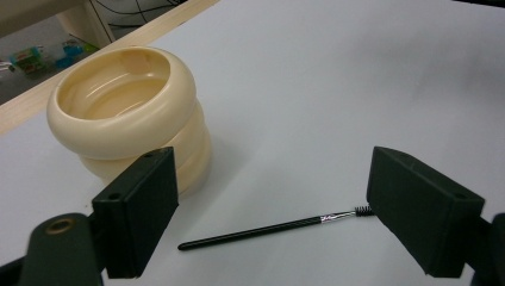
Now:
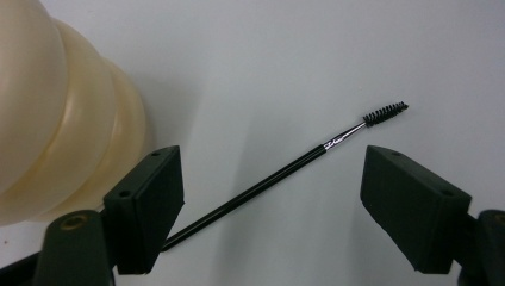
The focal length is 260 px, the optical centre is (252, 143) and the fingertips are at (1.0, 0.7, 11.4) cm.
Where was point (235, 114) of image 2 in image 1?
[266, 178]
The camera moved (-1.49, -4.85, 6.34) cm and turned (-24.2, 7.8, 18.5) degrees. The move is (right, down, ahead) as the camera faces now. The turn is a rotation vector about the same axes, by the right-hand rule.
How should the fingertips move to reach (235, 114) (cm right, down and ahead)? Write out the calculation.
Match in image 1: (266, 178)
Lens distortion: small
Corrected for the turn = (266, 178) rotated by (24.2, -7.8, -18.5) degrees = (223, 67)
Parallax in y = 67 − 114 = -47 px
Pixels from centre = 67 − 143 = -76 px
Depth = (focal length × move down − pixels from centre × move ahead) ÷ parallax = (260 × (-4.85) − (-76) × 6.34) ÷ (-47) = (-1261 − (-481.84)) ÷ (-47) = -779.16 ÷ (-47) = 16.6 cm
Right of the camera = (x − centre x) × depth ÷ focal length = (235 − 252) × 16.6 ÷ 260 = -1.1 cm
Down from the camera = (y − centre y) × depth ÷ focal length = (114 − 143) × 16.6 ÷ 260 = -1.9 cm
Offset = (right, down, depth) − fingertips = (-1.1, -1.9, 16.6) − (1.0, 0.7, 11.4) = (-2.1, -2.6, 5.2) cm
Between the fingers? no
